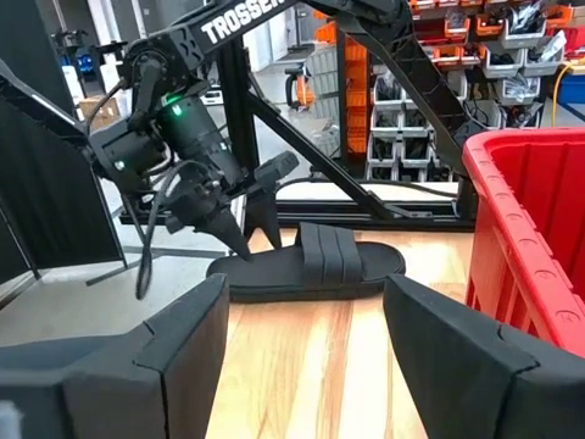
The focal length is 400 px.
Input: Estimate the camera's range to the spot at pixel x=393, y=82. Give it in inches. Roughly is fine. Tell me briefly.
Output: Maybe 81 inches.
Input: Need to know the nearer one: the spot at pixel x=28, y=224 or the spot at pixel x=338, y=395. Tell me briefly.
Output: I'd say the spot at pixel x=338, y=395.
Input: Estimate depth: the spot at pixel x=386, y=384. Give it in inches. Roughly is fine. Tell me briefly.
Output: The depth is 16 inches.
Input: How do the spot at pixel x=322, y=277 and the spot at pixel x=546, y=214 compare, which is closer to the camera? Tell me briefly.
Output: The spot at pixel x=546, y=214 is closer to the camera.
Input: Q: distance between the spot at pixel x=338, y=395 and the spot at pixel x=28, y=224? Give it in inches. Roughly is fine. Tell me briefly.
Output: The distance is about 83 inches.
